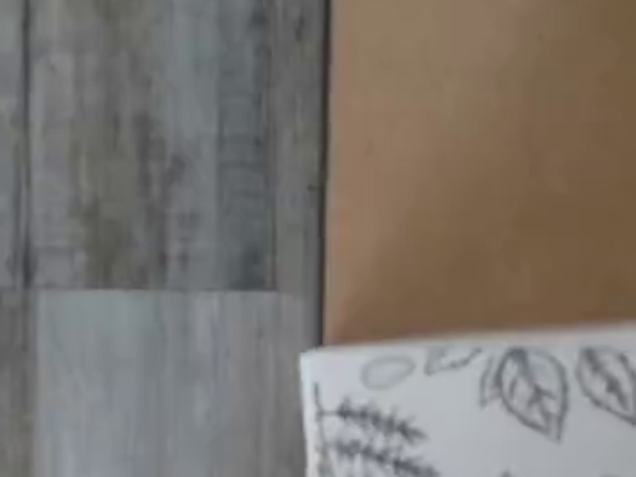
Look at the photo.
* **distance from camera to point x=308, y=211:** 0.375 metres
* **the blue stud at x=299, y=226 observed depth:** Not visible
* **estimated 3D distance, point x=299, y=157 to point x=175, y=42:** 0.060 metres
